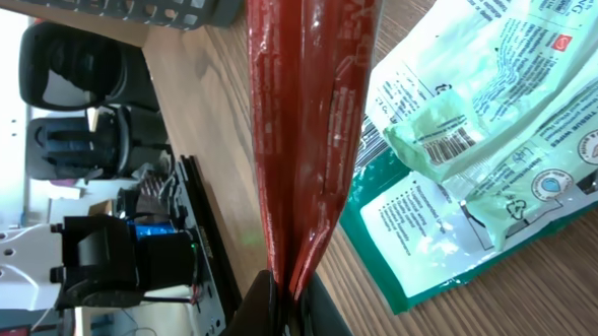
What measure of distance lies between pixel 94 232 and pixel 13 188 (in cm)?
331.0

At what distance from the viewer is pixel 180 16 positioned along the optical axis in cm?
35.9

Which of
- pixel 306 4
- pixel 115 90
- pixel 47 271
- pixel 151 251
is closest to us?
pixel 306 4

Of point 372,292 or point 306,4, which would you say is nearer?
point 306,4

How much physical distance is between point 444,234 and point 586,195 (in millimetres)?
63

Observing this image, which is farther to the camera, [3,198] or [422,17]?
[3,198]

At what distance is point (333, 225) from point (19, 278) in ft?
0.997

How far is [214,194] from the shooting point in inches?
16.71

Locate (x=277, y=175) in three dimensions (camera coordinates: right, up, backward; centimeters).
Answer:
(-0.5, -0.2, -8.1)

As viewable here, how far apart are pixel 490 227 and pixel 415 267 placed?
56mm

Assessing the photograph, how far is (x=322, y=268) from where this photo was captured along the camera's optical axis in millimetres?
268

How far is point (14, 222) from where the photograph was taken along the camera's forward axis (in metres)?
2.950

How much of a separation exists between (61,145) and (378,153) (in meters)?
2.531

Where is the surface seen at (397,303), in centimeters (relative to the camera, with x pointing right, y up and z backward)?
(5.9, -8.2, -20.1)

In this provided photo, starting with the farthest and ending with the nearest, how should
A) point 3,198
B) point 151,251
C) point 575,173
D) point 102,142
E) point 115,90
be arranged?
point 3,198 > point 102,142 > point 115,90 > point 151,251 > point 575,173

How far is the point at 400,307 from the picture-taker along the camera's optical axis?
200 mm

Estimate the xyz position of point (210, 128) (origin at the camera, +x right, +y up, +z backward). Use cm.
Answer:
(-11.9, 5.3, -43.8)

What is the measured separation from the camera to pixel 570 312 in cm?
14.8

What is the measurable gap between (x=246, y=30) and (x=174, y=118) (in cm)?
24.7

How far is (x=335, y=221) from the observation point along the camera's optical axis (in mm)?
81

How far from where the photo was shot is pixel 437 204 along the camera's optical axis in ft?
0.597

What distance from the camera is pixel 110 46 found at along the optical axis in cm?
128.3

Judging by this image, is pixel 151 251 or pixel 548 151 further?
pixel 151 251
